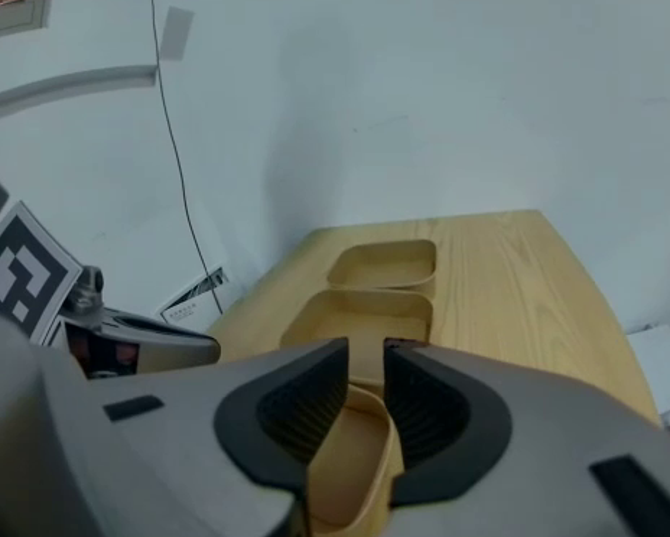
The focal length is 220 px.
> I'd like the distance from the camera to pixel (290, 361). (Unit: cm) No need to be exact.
9 cm
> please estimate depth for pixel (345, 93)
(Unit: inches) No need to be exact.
15 in
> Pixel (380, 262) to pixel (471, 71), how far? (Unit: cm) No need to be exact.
41 cm
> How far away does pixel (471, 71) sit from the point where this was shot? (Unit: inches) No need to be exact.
10 in
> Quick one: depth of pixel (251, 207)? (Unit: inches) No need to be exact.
29 in
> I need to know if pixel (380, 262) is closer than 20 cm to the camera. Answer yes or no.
no
